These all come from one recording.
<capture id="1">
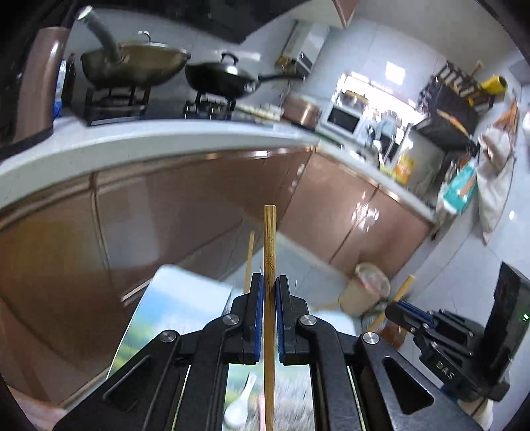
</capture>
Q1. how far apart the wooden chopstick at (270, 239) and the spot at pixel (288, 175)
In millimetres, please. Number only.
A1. 979

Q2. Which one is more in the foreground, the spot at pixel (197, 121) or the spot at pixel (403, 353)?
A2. spot at pixel (197, 121)

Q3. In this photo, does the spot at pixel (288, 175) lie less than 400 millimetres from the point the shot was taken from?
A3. No.

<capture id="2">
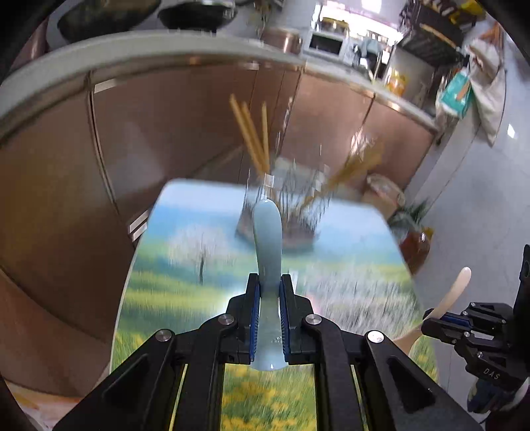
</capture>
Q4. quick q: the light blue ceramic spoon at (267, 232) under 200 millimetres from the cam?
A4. Yes.

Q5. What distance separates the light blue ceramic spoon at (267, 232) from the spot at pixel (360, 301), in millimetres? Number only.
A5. 313

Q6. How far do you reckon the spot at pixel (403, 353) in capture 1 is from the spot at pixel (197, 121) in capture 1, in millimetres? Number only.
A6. 1299

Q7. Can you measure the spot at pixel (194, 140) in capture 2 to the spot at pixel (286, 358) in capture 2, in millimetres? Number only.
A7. 540

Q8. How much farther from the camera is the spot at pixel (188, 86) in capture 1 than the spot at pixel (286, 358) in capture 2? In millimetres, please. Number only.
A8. 720

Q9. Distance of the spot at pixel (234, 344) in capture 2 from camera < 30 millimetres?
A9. No.

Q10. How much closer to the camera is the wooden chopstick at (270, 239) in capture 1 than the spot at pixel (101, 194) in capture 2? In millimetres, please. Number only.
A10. 160

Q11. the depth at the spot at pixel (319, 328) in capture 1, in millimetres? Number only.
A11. 71

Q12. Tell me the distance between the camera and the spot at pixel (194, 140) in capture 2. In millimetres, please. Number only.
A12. 482

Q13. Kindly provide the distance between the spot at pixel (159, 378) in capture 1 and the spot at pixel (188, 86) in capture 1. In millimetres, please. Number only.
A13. 1114

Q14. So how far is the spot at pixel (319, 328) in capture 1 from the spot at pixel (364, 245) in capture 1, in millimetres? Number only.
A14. 1308

